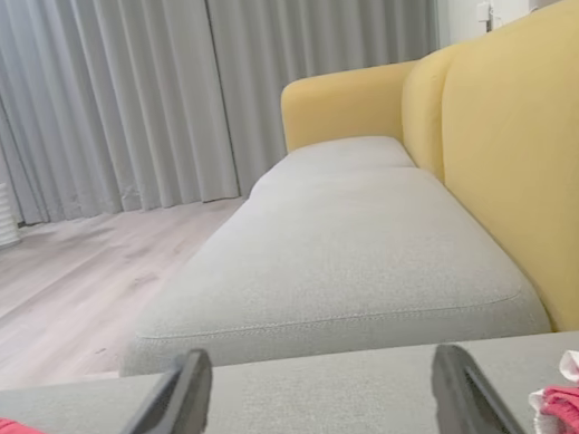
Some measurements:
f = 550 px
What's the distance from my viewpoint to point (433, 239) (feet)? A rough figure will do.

3 ft.

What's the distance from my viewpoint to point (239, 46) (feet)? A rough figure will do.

13 ft.

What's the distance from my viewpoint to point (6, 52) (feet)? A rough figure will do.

13 ft.

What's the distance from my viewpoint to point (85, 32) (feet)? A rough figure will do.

13 ft.

